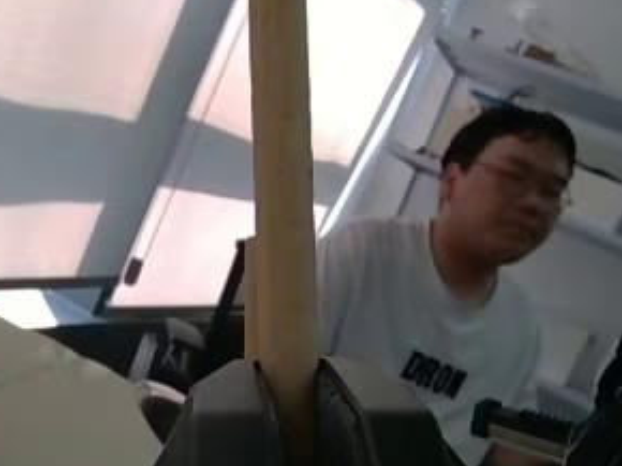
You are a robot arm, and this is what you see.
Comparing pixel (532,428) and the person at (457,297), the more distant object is the person at (457,297).
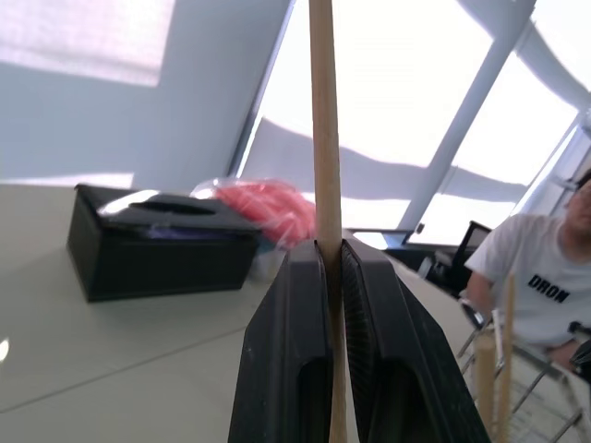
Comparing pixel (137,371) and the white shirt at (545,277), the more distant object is the white shirt at (545,277).
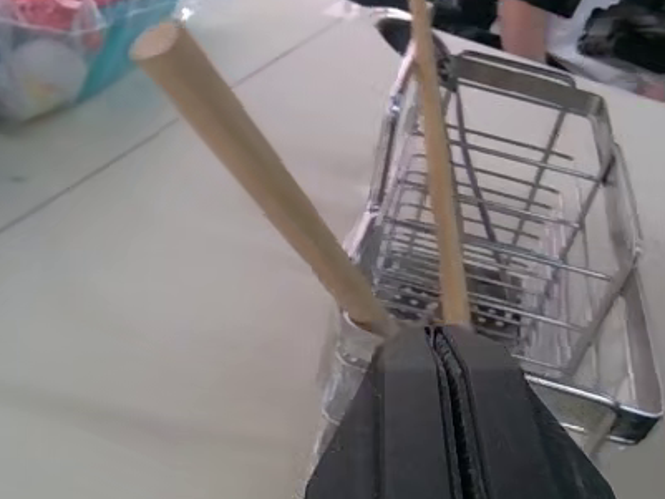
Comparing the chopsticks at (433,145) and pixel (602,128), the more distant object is pixel (602,128).
